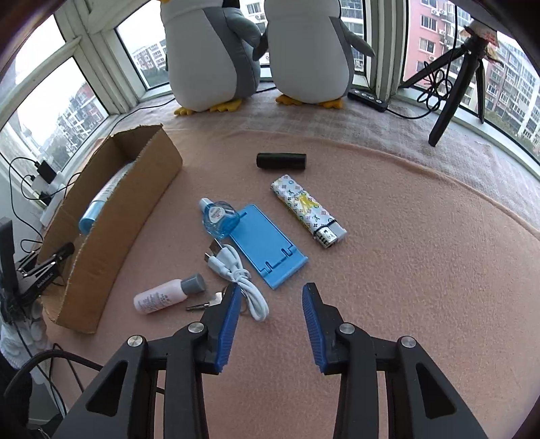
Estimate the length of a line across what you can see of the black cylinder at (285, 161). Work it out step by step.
True size ~ 5.3 cm
Edges: (255, 160), (306, 162)
Apparent size = sqrt((306 - 255)**2 + (162 - 160)**2) = 51 px
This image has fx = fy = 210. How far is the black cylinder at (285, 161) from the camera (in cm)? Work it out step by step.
Distance = focal length * true size / apparent size = 210 * 5.3 / 51 = 21.8 cm
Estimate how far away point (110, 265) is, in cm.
17.7
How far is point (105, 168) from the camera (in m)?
0.257
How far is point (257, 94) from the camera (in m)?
0.320
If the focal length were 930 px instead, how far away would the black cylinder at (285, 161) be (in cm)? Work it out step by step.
Distance = focal length * true size / apparent size = 930 * 5.3 / 51 = 96.6 cm
